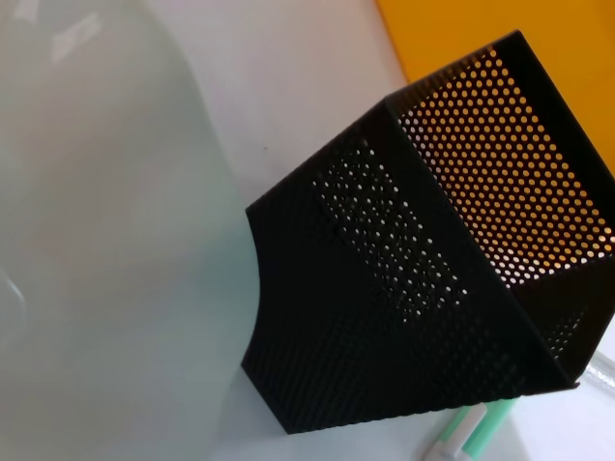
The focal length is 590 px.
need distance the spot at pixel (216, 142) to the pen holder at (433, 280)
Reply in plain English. Close to 12.6 centimetres.
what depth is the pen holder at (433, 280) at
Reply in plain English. Roughly 13.2 centimetres from the viewpoint.
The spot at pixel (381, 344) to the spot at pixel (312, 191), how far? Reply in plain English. About 4.3 centimetres apart.
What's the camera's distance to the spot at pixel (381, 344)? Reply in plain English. Maybe 15.1 centimetres.
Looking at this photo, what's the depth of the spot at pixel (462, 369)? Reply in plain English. Its depth is about 13.8 centimetres.
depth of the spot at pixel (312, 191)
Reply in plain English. The camera is 14.4 centimetres from the spot at pixel (312, 191).
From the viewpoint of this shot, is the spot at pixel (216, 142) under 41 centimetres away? yep
